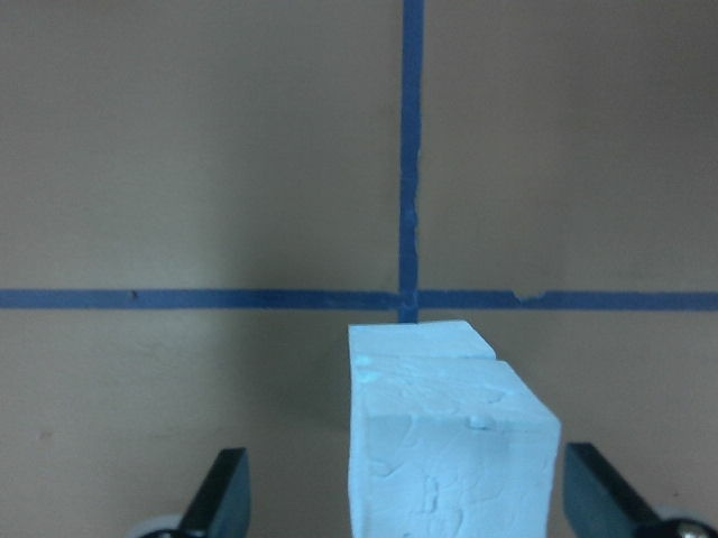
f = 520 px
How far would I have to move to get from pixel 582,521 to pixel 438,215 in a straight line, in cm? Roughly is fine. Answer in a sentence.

Between pixel 582,521 and pixel 438,215, the distance is 16 cm.

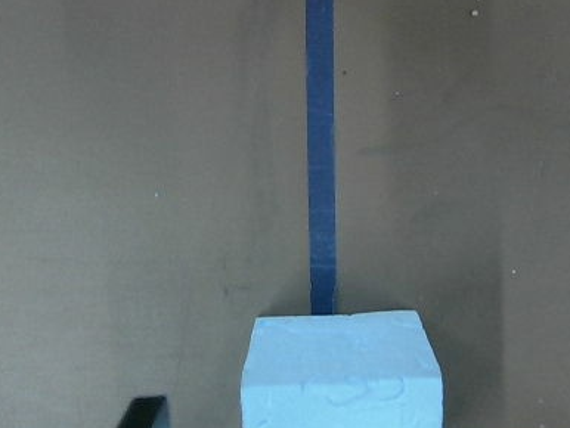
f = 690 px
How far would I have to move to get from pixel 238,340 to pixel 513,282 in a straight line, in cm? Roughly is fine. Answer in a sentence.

Between pixel 238,340 and pixel 513,282, the distance is 10 cm.

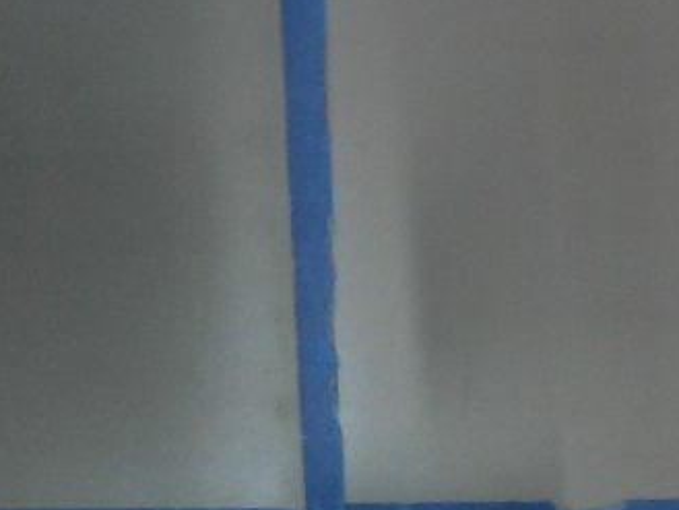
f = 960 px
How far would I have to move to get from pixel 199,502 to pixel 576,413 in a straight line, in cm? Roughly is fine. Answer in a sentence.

Between pixel 199,502 and pixel 576,413, the distance is 9 cm.

